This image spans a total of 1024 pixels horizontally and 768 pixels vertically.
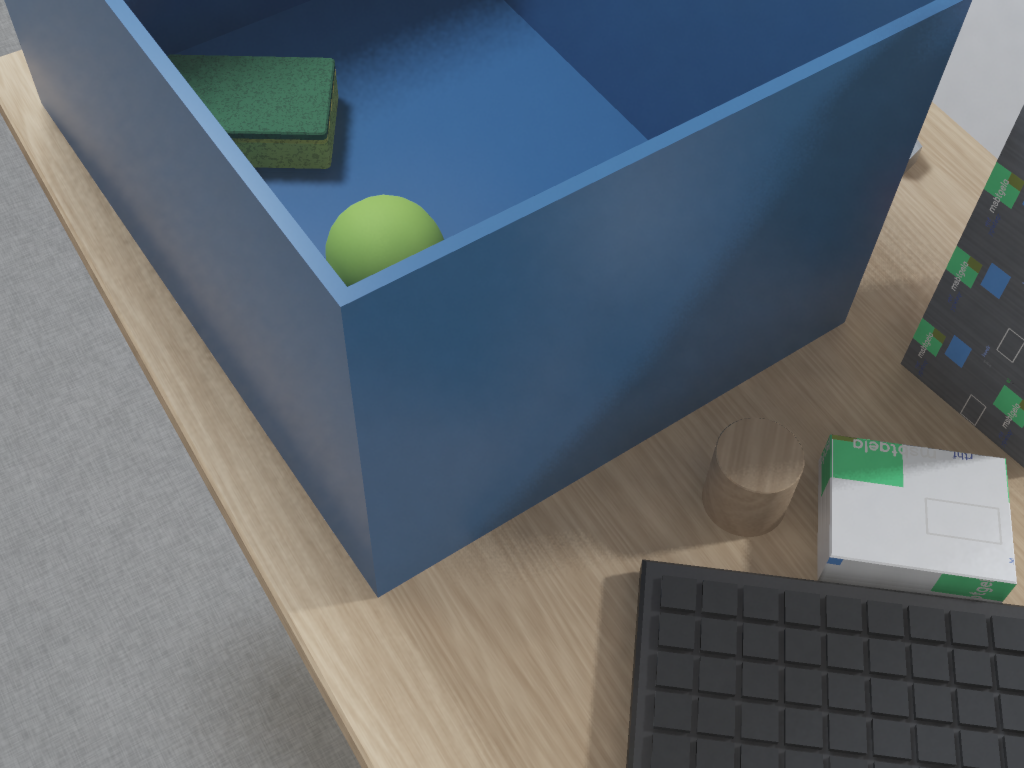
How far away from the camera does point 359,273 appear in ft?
2.12

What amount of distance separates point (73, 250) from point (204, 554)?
1.509 ft

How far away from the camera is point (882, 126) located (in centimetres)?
56.1

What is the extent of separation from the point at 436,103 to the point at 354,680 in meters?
0.38

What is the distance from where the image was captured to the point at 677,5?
0.69 meters

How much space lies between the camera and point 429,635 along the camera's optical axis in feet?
1.94

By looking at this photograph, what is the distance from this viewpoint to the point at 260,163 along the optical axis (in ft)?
2.46

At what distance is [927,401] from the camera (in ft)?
2.22

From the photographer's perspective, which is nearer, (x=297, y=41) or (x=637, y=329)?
(x=637, y=329)

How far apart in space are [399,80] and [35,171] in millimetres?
228

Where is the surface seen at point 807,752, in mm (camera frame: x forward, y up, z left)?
(550, -159, -128)

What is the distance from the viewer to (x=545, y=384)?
0.55 m

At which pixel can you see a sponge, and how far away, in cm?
(269, 105), 74.2 cm

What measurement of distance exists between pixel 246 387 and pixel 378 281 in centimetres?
23.1

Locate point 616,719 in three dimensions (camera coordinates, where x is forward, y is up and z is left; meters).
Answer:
(0.571, -0.150, -0.047)

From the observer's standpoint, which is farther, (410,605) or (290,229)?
(410,605)

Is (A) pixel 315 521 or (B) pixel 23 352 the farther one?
(B) pixel 23 352

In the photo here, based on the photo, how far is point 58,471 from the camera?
1365 millimetres

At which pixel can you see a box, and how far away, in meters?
[914, 520], 0.603 meters
